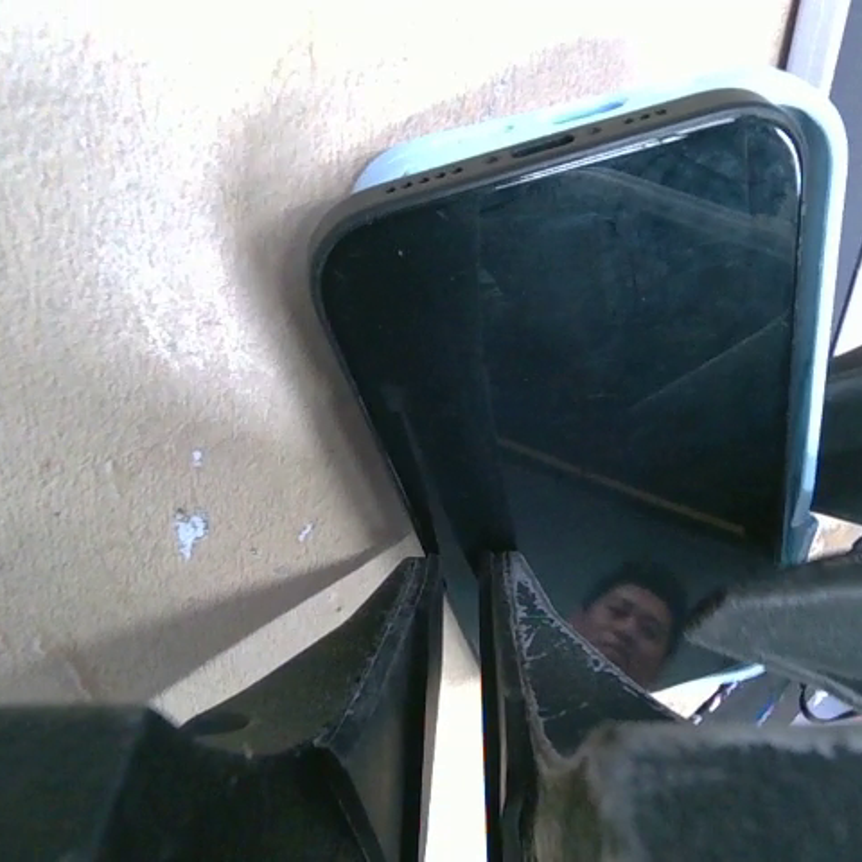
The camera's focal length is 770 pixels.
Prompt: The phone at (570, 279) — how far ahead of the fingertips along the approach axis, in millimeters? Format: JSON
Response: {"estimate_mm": 17}

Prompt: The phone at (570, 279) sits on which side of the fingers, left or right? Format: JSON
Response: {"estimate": "right"}

